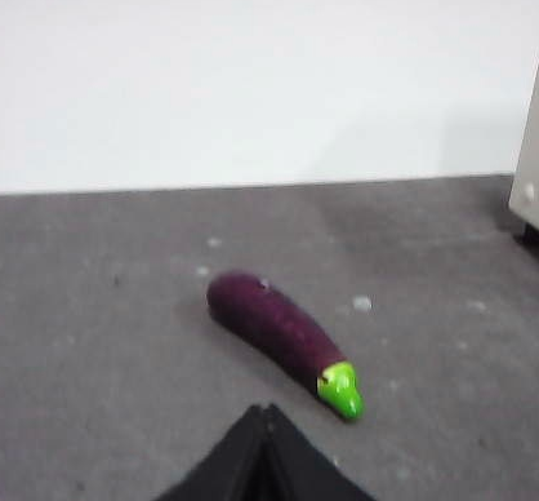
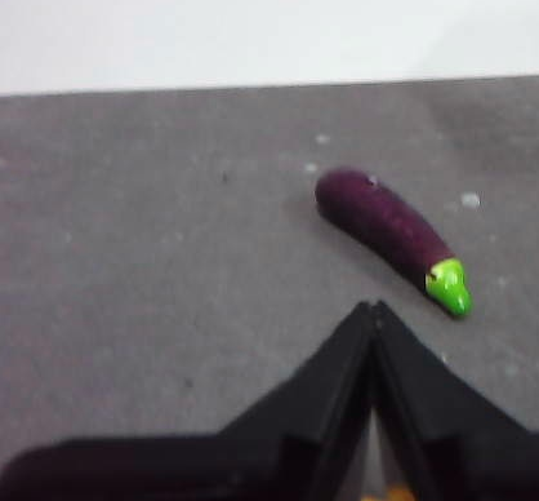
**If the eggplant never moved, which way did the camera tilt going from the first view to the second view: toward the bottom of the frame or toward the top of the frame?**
toward the bottom of the frame

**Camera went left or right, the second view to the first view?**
right

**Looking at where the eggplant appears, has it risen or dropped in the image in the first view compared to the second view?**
dropped

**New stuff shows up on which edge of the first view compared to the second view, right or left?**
right

